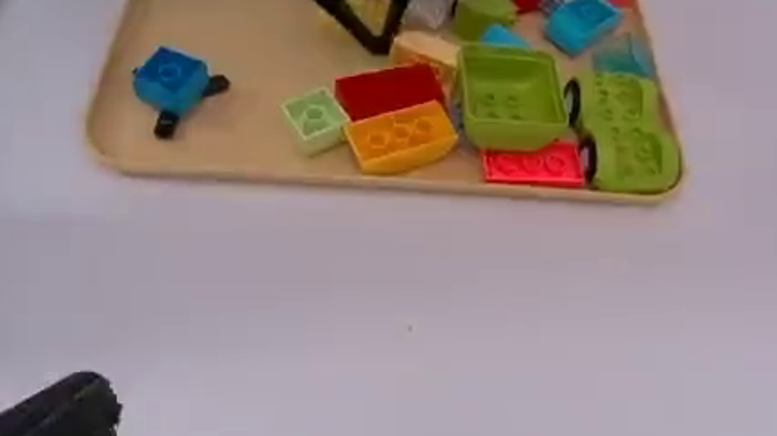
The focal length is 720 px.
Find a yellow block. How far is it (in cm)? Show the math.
Position in the image: (402, 139)
Edges: (354, 153), (453, 127)
Apparent size = sqrt((453 - 354)^2 + (153 - 127)^2) = 102 px
True size ≈ 6.3 cm
Distance from the camera = focal length * true size / apparent size = 720 * 6.3 / 102 = 44.5 cm
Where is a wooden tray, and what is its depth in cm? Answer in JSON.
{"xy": [259, 33], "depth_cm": 49.8}
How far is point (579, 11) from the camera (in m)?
0.541
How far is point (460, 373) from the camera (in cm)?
37.8
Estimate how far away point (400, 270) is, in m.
0.408
